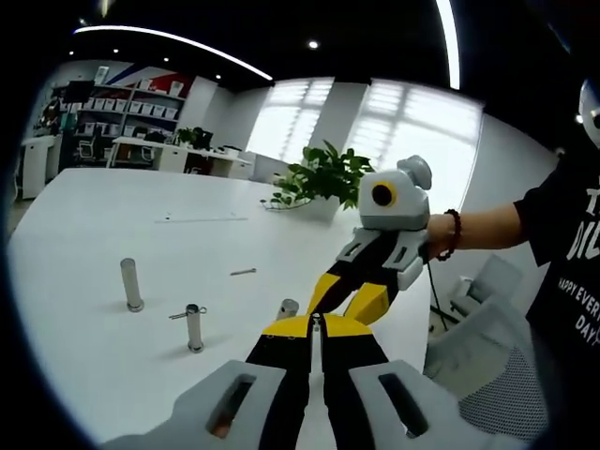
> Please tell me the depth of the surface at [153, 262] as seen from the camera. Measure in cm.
24.1
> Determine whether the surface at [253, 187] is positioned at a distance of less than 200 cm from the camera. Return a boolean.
true
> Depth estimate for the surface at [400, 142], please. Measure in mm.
2320
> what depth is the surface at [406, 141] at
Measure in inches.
89.7
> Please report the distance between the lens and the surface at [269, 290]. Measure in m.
0.314
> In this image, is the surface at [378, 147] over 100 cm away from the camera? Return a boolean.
true
